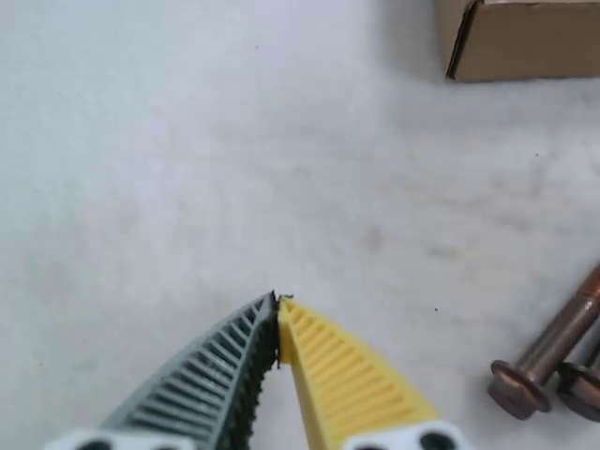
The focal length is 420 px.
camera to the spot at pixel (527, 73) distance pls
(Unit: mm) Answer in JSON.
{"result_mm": 188}
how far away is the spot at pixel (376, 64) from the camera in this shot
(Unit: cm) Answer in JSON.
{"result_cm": 21.2}
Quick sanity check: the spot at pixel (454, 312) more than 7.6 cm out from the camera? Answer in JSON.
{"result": true}
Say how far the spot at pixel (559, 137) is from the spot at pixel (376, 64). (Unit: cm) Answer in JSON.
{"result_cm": 9.0}
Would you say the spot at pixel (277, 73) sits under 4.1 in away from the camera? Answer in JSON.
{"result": false}
